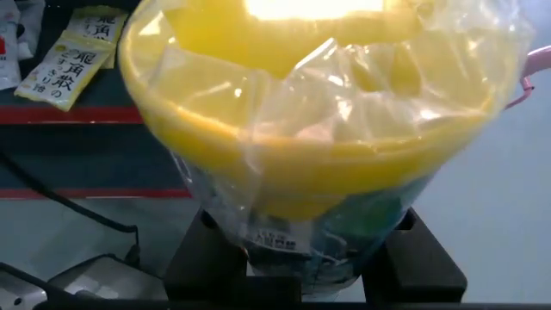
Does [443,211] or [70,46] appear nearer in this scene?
[70,46]

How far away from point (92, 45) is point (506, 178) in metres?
1.46

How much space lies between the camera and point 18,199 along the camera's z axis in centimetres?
99.8

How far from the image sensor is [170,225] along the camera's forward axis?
1.01m

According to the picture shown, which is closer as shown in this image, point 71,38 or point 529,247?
point 71,38

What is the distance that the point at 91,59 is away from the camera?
0.63 m

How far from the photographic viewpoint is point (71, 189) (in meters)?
0.95

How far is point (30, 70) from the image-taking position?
2.071 ft

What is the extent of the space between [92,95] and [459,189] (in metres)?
1.23

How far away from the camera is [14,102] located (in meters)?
0.61

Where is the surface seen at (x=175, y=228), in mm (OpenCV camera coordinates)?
(-345, 255, 1002)

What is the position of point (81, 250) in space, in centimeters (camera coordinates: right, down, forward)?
(-64.3, 31.5, 95.4)

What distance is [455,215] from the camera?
104.1cm

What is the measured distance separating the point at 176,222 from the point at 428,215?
0.91 metres

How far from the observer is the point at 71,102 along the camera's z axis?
589 mm

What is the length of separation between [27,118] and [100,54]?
8.28 inches
